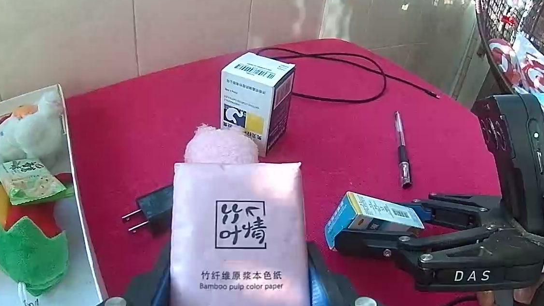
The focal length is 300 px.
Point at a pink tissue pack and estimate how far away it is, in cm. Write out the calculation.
Location: (239, 253)
Endpoints: (171, 257), (307, 258)
Apparent span = sqrt((307 - 171)^2 + (258 - 257)^2) = 136 px
Real span ≈ 4.7 cm
Depth = focal length * real span / apparent span = 300 * 4.7 / 136 = 10.4 cm
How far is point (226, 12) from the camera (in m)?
0.415
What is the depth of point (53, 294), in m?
0.163
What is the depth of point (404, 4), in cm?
71.1
